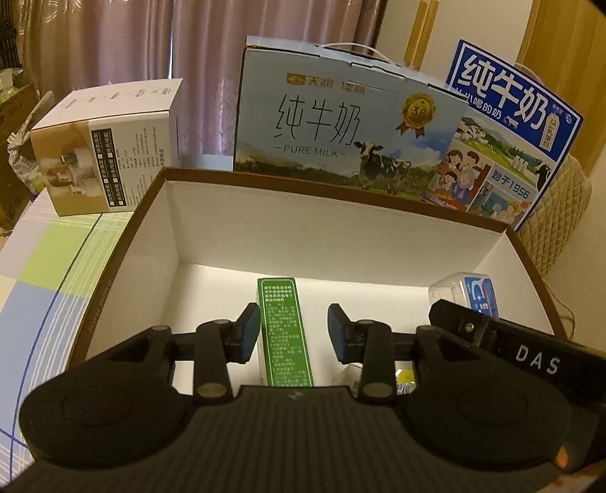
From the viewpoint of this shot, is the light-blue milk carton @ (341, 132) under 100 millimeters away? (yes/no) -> no
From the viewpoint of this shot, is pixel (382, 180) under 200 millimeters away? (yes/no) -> no
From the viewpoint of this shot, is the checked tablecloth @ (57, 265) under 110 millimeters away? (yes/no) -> no
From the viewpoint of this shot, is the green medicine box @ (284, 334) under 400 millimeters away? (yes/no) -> yes
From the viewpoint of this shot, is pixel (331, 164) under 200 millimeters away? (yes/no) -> no
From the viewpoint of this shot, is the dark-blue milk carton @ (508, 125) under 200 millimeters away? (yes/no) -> no
